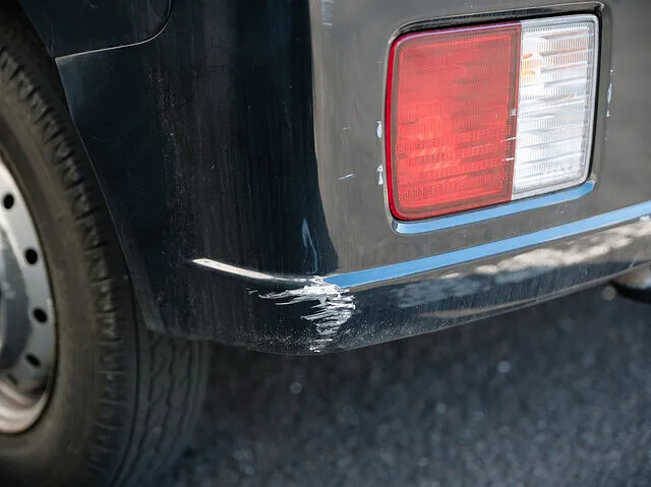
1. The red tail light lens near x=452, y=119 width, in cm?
15.0
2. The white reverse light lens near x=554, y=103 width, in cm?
9.1
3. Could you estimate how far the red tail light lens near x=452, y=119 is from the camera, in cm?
151.7
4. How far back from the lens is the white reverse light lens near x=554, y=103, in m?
1.565
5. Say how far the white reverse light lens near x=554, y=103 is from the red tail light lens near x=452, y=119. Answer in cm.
13.8
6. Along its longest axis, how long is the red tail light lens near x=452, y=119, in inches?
8.7
